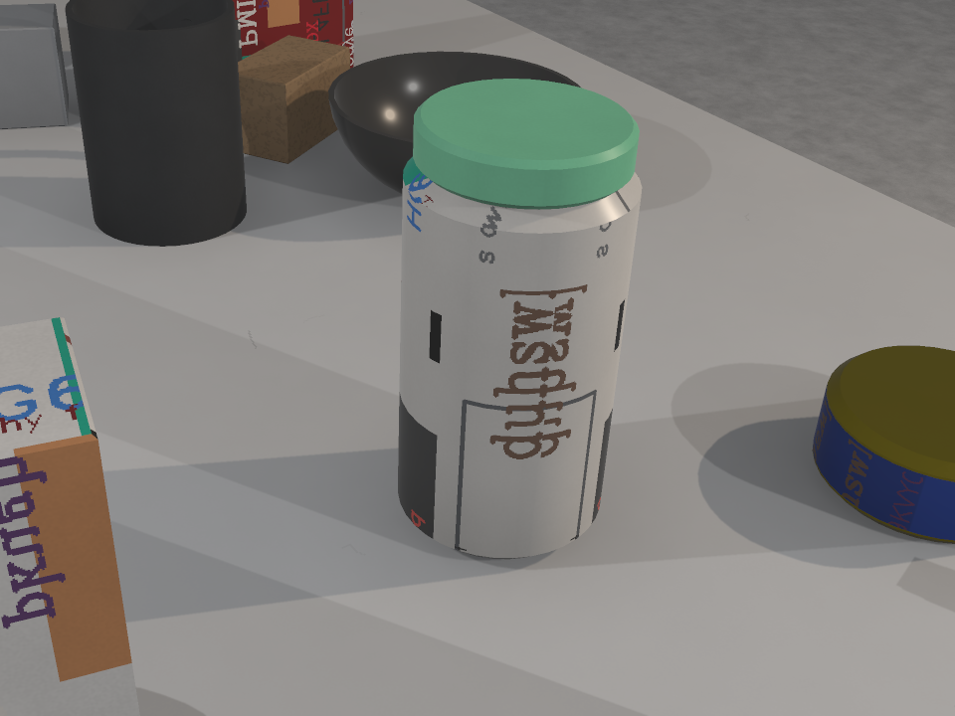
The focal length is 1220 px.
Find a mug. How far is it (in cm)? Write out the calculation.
Position in the image: (159, 117)
Edge pixels: (81, 125), (240, 116)
Size in the image = sqrt((240 - 81)^2 + (125 - 116)^2) = 159 px
Actual size ≈ 7.3 cm
Distance from the camera = focal length * actual size / size in the image = 1220 * 7.3 / 159 = 56.0 cm
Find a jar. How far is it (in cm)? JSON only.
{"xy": [512, 310], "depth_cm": 35.5}
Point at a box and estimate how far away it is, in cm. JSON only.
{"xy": [288, 96], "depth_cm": 65.7}
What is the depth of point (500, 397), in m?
0.372
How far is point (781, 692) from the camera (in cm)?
37.1
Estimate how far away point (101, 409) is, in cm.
47.6
